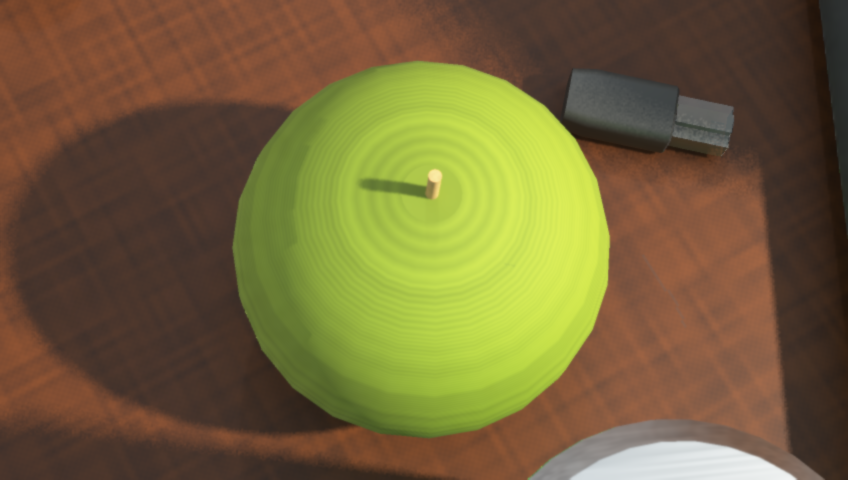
depth of the plug at pixel (643, 114): 33.2cm
measured depth of the spot at pixel (767, 445): 20.1cm
the spot at pixel (123, 56) distance from lens: 34.2cm
the spot at pixel (502, 126) camera distance: 26.5cm
